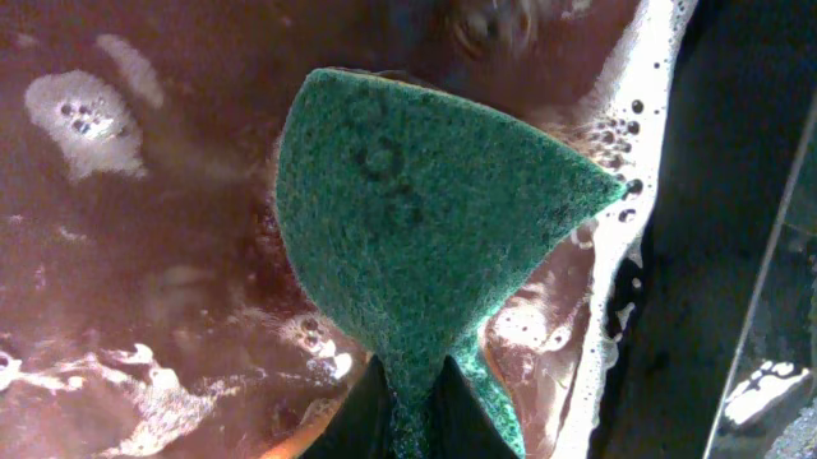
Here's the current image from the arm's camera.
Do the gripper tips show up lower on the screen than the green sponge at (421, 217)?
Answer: yes
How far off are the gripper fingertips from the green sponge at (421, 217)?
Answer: 40 mm
